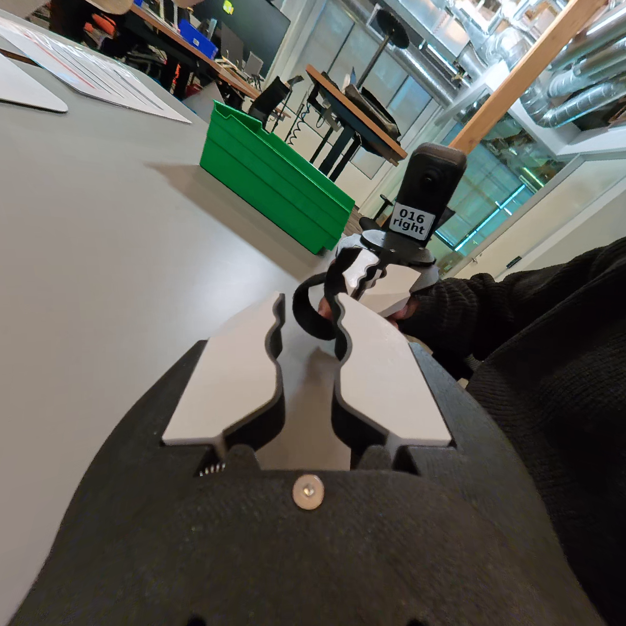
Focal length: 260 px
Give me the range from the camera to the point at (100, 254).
0.210 meters
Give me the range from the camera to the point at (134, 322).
0.187 meters
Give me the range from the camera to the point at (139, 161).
0.352 meters
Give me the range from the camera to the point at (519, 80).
2.178 meters
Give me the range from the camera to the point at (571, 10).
1.955 meters
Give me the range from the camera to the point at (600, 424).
0.208 meters
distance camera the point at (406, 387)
0.076 meters
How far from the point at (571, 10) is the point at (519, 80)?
0.441 meters
